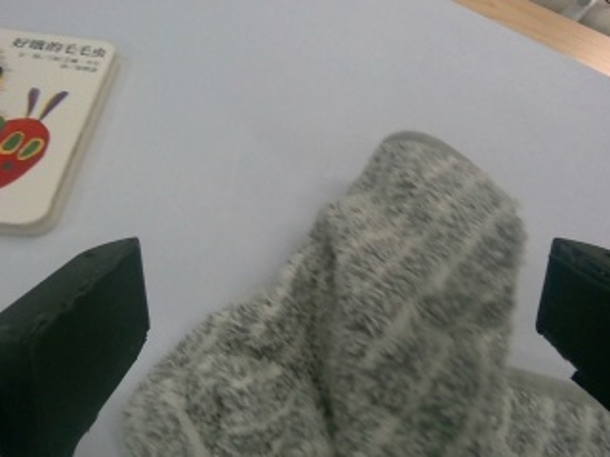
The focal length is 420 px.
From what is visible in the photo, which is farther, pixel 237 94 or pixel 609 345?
pixel 237 94

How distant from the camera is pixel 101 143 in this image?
0.22 meters

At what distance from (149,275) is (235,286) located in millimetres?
38

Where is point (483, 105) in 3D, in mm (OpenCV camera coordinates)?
(112, -77, 259)

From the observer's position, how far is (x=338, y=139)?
0.23 metres

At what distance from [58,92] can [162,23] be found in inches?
3.60

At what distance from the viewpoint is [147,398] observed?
15.4cm

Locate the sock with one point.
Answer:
(414, 315)

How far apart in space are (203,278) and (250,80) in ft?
0.43

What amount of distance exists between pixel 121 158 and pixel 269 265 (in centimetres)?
9.8

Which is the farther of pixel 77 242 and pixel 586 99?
pixel 586 99

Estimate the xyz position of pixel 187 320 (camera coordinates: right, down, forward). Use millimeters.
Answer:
(-49, 39, 174)

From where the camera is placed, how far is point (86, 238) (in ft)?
0.62

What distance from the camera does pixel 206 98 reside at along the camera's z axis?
241mm

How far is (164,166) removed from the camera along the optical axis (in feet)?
0.70

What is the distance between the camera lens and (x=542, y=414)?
0.536ft

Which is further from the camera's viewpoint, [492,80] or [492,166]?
[492,80]

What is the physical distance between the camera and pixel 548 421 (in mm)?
161
